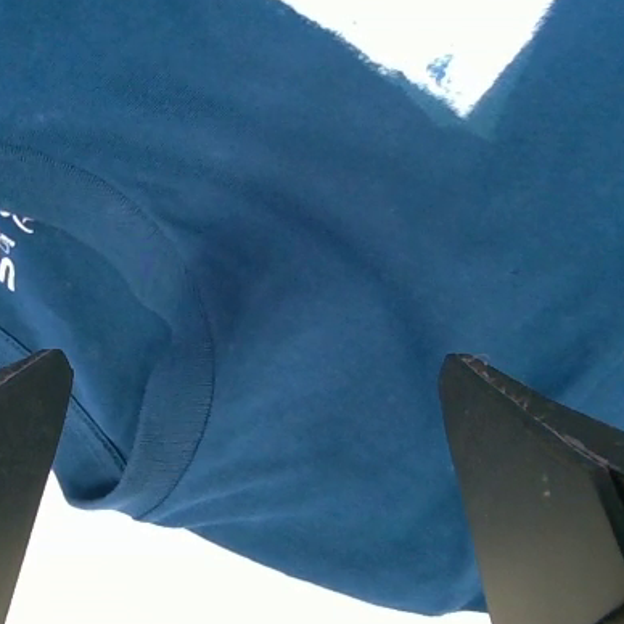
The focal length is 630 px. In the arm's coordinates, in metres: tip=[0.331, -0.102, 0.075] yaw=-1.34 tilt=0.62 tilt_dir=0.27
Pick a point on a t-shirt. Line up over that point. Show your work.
T-shirt: at (53, 132)
Where the gripper would land: (260, 322)
Offset right in the picture: about -0.056 m
Offset up in the picture: about 0.053 m
Picture right, in the arm's axes = (cos(yaw), sin(yaw)) = (cos(-1.34), sin(-1.34)) = (0.229, -0.973)
Picture up, in the arm's axes = (-sin(yaw), cos(yaw)) = (0.973, 0.229)
Move = offset right * picture right + offset up * picture up = -0.056 * (0.229, -0.973) + 0.053 * (0.973, 0.229) = (0.039, 0.067) m
Target = tip + move = (0.331, -0.102) + (0.039, 0.067) = (0.370, -0.035) m
Length of the move = sqrt(0.039^2 + 0.067^2) = 0.078 m
Already lined up (within 0.02 m)? 0.078 >= 0.02, so no
